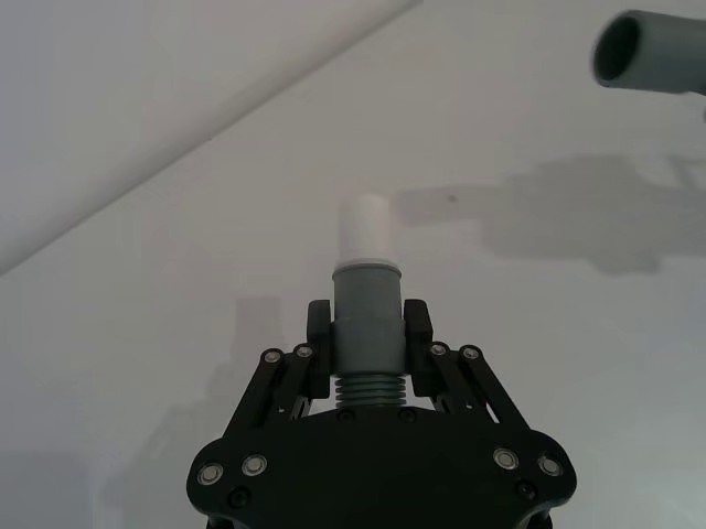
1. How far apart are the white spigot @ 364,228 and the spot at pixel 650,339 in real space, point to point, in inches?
about 7.5 in
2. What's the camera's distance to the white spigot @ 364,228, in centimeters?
about 16.3 cm
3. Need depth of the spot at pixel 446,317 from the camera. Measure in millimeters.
about 241 mm
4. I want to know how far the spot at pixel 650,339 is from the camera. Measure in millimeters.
about 243 mm
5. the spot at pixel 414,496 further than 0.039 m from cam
yes
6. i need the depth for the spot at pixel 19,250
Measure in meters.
about 0.303 m
